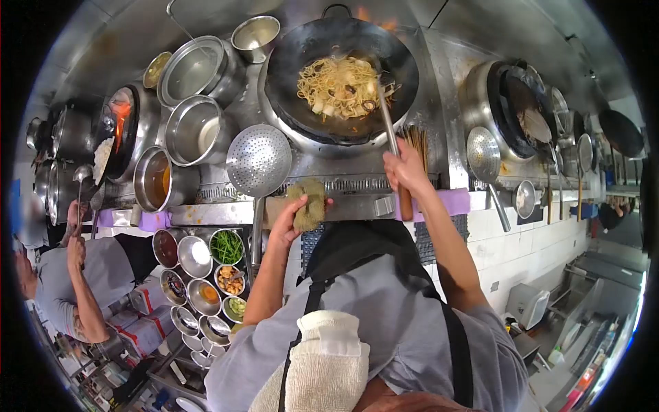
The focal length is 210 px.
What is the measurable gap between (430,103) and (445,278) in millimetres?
671

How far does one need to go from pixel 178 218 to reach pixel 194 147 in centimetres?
27.2

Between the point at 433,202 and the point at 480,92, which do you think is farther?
the point at 480,92

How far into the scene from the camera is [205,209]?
25.56 inches

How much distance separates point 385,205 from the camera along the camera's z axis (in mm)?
629

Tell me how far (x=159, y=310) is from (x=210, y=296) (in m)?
1.486

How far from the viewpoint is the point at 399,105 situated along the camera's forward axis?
1.763ft

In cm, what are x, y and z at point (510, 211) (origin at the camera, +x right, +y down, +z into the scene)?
(157.0, 5.4, 140.0)

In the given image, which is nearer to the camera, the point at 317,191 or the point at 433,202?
the point at 433,202

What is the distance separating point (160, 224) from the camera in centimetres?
60.1

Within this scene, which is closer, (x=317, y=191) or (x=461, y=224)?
(x=317, y=191)

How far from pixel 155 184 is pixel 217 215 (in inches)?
12.39

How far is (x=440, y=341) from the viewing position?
185mm

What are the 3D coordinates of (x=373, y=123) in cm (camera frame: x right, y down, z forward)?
(10.7, -22.9, 55.4)

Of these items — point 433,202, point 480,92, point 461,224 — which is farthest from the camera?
point 461,224

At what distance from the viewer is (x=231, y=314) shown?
2.177ft

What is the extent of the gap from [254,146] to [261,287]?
47.0 centimetres

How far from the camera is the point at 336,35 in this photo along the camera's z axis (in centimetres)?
52.9

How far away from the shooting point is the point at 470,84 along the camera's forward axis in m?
0.671

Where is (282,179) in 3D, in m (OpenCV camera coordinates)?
(-0.162, -0.080, 0.635)

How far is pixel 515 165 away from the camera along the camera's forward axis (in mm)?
740

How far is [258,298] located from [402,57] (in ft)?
2.527

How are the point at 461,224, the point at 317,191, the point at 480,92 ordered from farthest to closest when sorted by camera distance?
the point at 461,224, the point at 480,92, the point at 317,191
